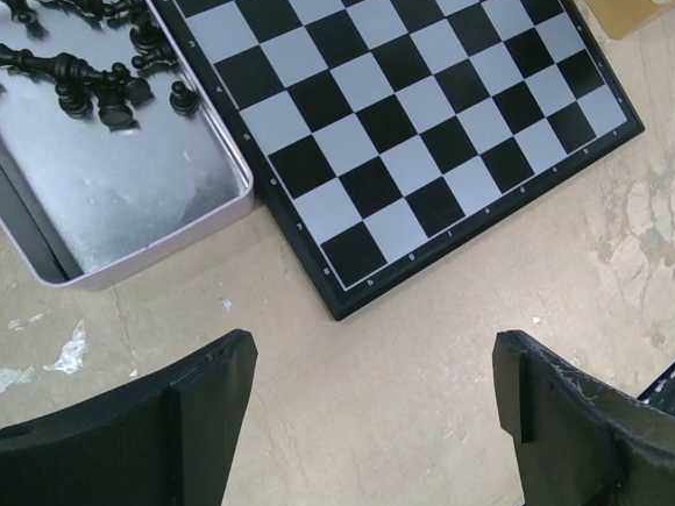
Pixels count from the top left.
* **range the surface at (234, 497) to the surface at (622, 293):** 0.30 m
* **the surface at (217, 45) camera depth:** 0.32 m
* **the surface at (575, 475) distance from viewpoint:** 0.08 m
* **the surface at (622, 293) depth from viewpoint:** 0.36 m
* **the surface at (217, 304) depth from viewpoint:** 0.32 m
